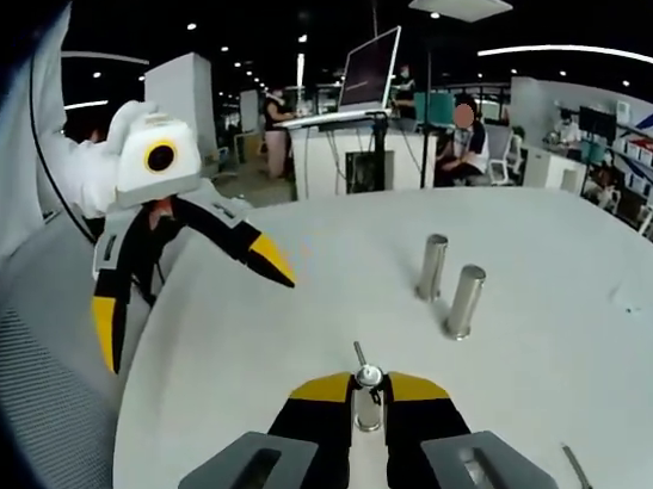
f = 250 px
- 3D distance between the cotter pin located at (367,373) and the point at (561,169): 3.69 m.
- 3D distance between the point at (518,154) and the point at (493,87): 2.71 m.
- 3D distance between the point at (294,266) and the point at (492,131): 2.69 m.
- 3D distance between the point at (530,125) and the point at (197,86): 6.32 m.
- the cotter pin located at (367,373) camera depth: 0.11 m.
